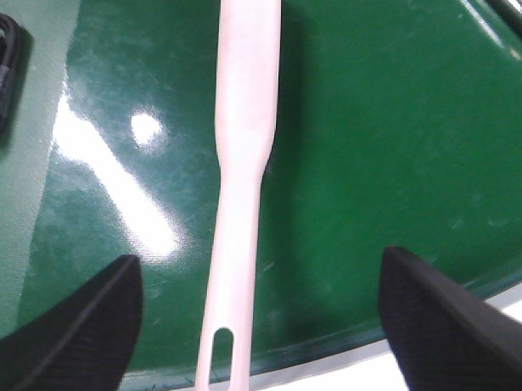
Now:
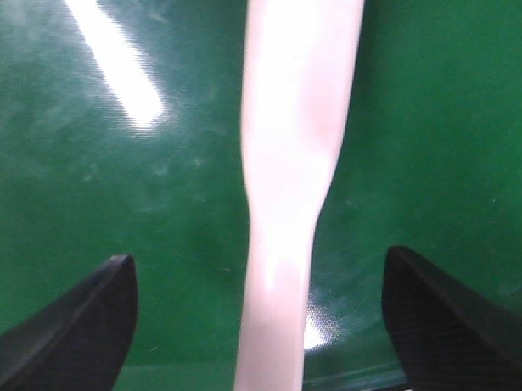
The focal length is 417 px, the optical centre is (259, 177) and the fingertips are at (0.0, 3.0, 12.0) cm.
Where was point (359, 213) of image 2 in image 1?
[306, 204]
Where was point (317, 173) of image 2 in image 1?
[257, 142]
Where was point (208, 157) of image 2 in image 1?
[199, 170]
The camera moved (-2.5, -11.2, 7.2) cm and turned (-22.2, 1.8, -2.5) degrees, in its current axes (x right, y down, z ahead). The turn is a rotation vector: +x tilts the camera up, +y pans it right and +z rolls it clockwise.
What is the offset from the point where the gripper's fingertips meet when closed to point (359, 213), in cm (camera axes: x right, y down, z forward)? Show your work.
In image 1: (306, 204)
Lens distortion: small
Without the rotation = (306, 204) rotated by (22.2, -1.8, 2.5) degrees = (297, 40)
Shift in y = 40 − 213 = -173 px
Pixels from centre = 40 − 177 = -137 px
Depth = (focal length × move down − pixels from centre × move ahead) ÷ shift = (417 × (-11.2) − (-137) × 7.2) ÷ (-173) = (-4670.4 − (-986.4)) ÷ (-173) = -3684 ÷ (-173) = 21.3 cm
Right of the camera = (x − centre x) × depth ÷ focal length = (359 − 259) × 21.3 ÷ 417 = 5.1 cm
Down from the camera = (y − centre y) × depth ÷ focal length = (213 − 177) × 21.3 ÷ 417 = 1.8 cm
From the fingertips = (right, down, depth) − fingertips = (5.1, 1.8, 21.3) − (0.0, 3.0, 12.0) = (5.1, -1.2, 9.3) cm
Is that point where the fingertips would close? no
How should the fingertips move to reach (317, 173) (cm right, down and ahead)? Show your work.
In image 1: (257, 142)
Lens distortion: small
Without the rotation = (257, 142) rotated by (22.2, -1.8, 2.5) degrees = (248, -36)
Shift in y = -36 − 173 = -209 px
Pixels from centre = -36 − 177 = -213 px
Depth = (focal length × move down − pixels from centre × move ahead) ÷ shift = (417 × (-11.2) − (-213) × 7.2) ÷ (-209) = (-4670.4 − (-1533.6)) ÷ (-209) = -3136.8 ÷ (-209) = 15.0 cm
Right of the camera = (x − centre x) × depth ÷ focal length = (317 − 259) × 15.0 ÷ 417 = 2.1 cm
Down from the camera = (y − centre y) × depth ÷ focal length = (173 − 177) × 15.0 ÷ 417 = -0.1 cm
From the fingertips = (right, down, depth) − fingertips = (2.1, -0.1, 15.0) − (0.0, 3.0, 12.0) = (2.1, -3.1, 3.0) cm
Is that point where the fingertips would close? no
